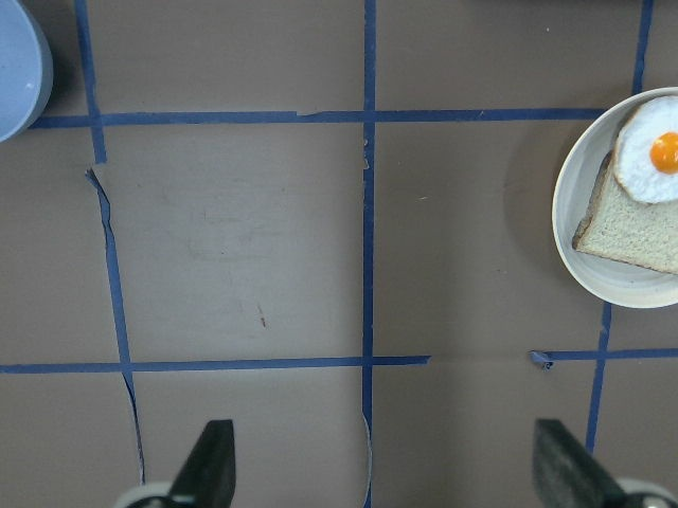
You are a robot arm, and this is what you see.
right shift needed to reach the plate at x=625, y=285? yep
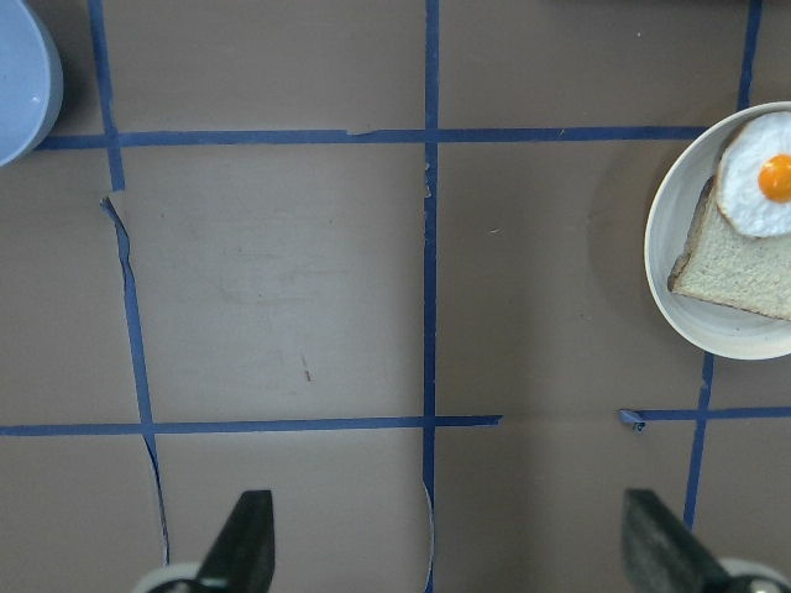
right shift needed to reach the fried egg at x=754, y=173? yep
